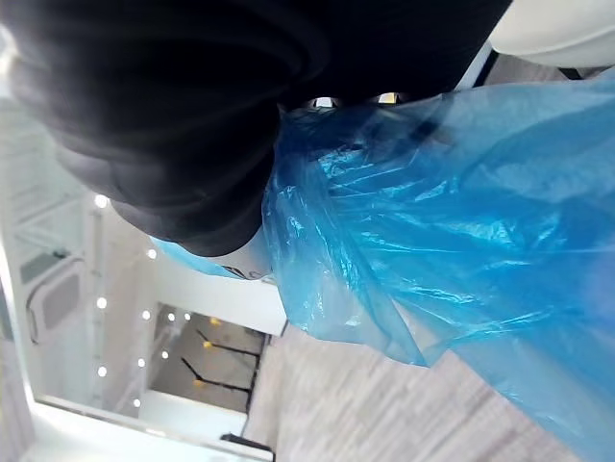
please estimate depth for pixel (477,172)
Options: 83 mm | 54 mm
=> 83 mm
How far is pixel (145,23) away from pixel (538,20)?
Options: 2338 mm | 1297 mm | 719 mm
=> 719 mm
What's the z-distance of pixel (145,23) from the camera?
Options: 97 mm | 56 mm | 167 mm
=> 97 mm
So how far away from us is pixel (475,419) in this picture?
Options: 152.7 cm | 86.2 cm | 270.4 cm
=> 86.2 cm
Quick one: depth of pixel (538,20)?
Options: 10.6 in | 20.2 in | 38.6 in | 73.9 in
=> 20.2 in
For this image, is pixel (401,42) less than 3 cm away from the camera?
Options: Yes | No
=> No
